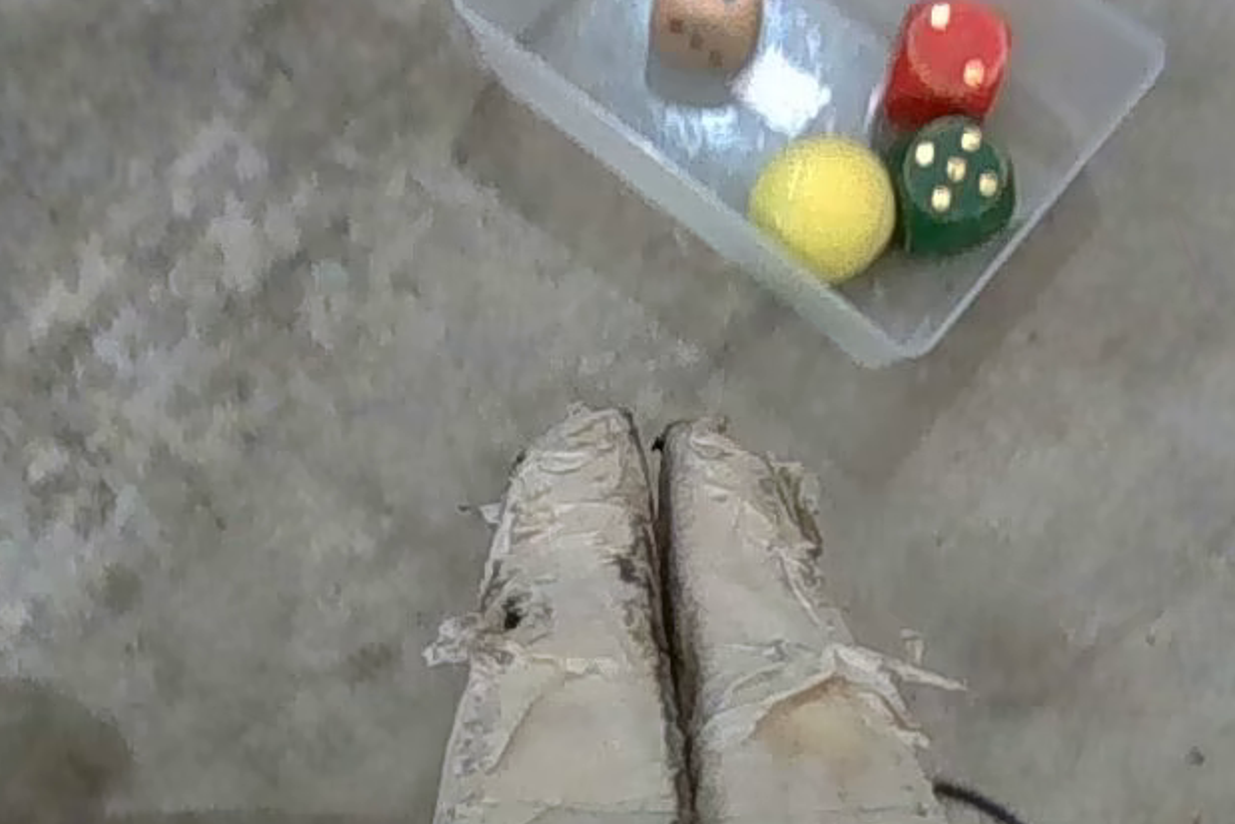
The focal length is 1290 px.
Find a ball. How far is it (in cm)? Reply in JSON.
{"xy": [821, 204], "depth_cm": 55.9}
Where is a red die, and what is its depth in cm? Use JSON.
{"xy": [954, 38], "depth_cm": 57.0}
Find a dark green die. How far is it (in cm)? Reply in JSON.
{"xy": [954, 168], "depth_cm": 56.0}
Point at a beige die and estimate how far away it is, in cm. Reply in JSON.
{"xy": [705, 18], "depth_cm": 58.5}
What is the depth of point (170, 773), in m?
0.61
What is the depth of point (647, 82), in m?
0.63
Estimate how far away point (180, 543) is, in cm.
62.0
